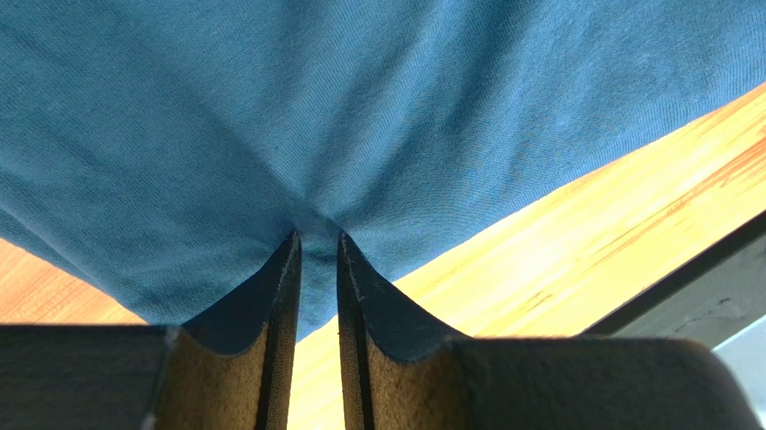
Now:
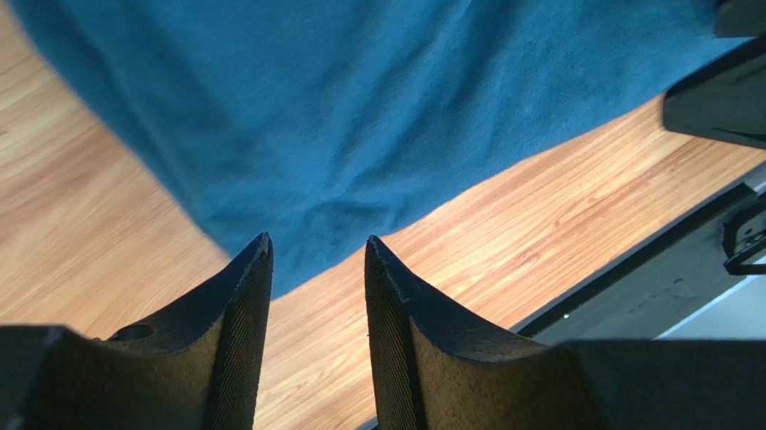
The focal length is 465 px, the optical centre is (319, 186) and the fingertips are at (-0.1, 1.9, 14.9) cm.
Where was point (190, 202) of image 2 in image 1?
[104, 289]
